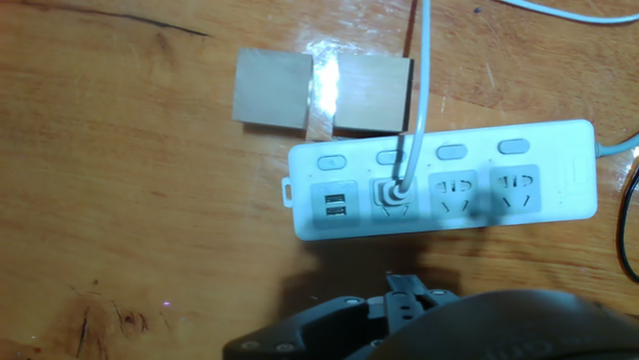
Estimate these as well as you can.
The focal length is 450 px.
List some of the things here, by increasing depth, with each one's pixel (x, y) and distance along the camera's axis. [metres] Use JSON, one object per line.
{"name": "white cable", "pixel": [416, 145], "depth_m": 0.247}
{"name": "wooden block", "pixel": [272, 87], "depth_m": 0.295}
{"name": "wooden block", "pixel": [373, 91], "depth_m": 0.297}
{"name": "white plug", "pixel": [390, 194], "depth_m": 0.306}
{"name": "white power strip", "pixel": [538, 172], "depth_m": 0.313}
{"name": "white cable", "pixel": [601, 151], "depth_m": 0.339}
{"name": "black cable", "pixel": [623, 216], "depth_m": 0.346}

